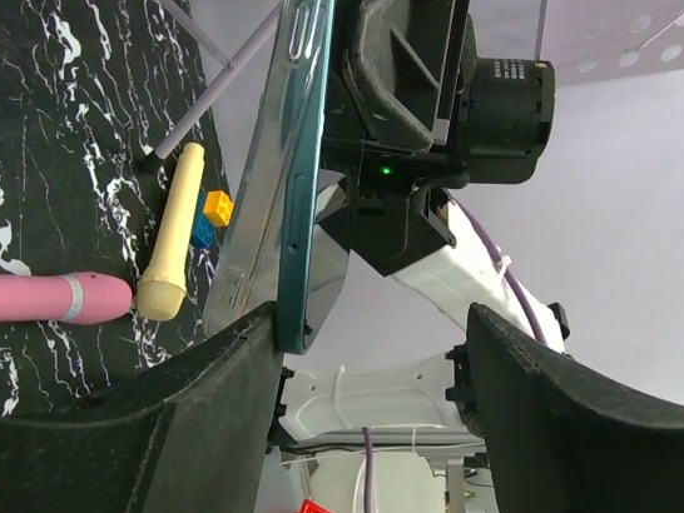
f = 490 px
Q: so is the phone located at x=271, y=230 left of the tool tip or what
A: Yes
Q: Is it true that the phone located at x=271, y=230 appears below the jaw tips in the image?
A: No
